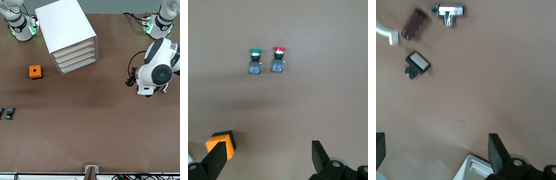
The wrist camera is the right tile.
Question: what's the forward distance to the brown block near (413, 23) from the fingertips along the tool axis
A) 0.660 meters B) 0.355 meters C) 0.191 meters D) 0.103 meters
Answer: C) 0.191 meters

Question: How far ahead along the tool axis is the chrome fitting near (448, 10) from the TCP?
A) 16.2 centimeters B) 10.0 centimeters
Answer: A) 16.2 centimeters

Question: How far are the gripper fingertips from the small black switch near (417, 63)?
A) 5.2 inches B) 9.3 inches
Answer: B) 9.3 inches

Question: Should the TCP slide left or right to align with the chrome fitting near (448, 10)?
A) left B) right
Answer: B) right

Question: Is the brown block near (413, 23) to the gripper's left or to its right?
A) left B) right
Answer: A) left

